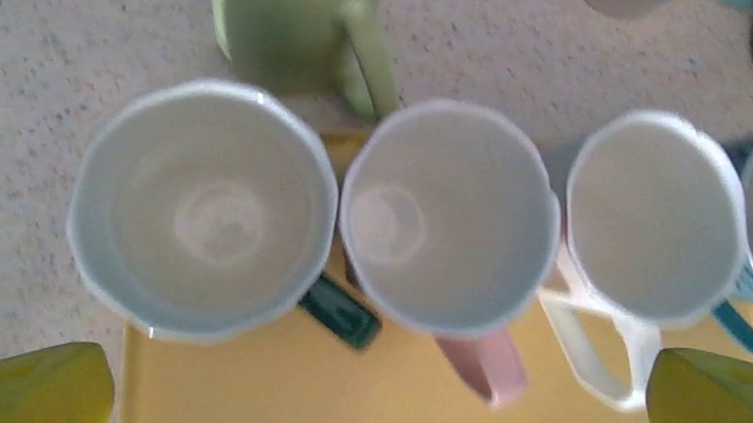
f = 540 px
Ignoring the half of the frame that the white mug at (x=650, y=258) is in, which half remains to look at, left or right?

Left.

Which way should the white mug slide to reach the farther side edge of the photo, right or left?

Left.

